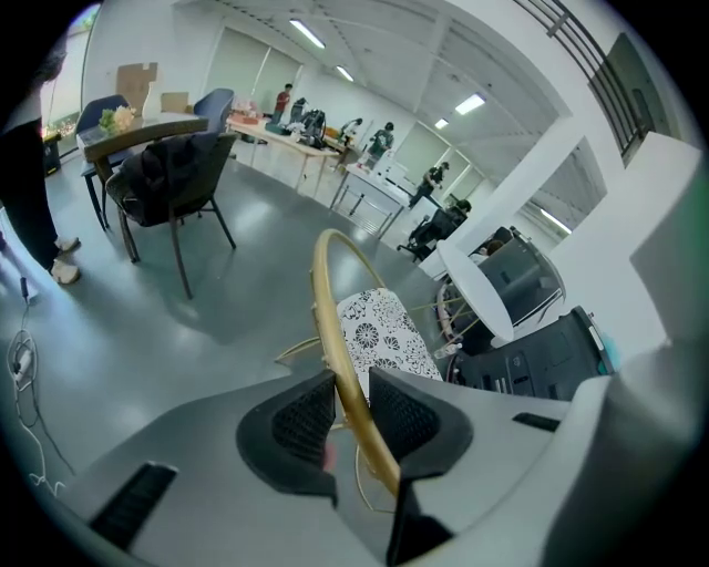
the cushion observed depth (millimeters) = 418
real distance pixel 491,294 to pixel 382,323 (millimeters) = 587
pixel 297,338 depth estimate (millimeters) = 810
